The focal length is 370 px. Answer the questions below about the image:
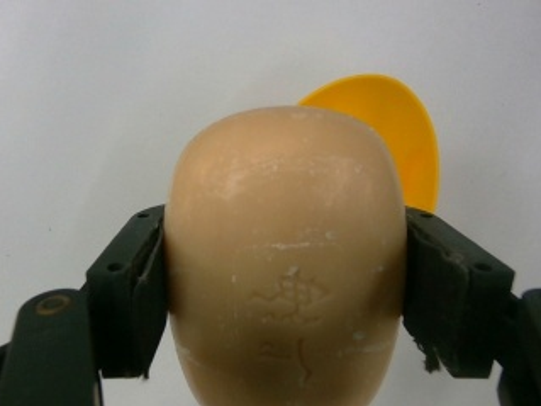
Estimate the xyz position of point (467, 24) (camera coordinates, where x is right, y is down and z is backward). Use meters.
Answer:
(0.108, -0.098, -0.207)

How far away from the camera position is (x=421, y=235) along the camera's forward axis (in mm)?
87

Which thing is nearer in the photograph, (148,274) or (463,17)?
(148,274)

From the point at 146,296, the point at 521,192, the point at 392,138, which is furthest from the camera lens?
the point at 521,192

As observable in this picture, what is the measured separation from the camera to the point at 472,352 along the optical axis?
0.073 m

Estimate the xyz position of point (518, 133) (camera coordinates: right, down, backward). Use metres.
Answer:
(0.133, -0.037, -0.204)

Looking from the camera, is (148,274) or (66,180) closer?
(148,274)

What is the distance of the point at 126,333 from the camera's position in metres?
0.069

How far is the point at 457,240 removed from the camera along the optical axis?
82mm

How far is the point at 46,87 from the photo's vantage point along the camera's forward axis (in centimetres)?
20.8

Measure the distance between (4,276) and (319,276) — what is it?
21.1cm

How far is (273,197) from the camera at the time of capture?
7.5cm

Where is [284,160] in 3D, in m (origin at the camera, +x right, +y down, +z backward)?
(0.003, -0.009, -0.076)

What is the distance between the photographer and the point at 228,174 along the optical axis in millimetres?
77

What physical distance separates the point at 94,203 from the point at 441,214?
0.636ft

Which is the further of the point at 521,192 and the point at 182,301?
the point at 521,192

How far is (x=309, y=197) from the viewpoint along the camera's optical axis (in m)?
0.075

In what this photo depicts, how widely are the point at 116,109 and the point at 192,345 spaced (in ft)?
0.547

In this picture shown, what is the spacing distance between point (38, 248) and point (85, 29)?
0.429ft

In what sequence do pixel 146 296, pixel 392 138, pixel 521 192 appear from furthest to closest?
pixel 521 192 → pixel 392 138 → pixel 146 296

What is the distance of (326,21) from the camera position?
0.208m

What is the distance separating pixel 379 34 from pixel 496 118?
0.256 ft

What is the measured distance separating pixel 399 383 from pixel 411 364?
1.2 centimetres
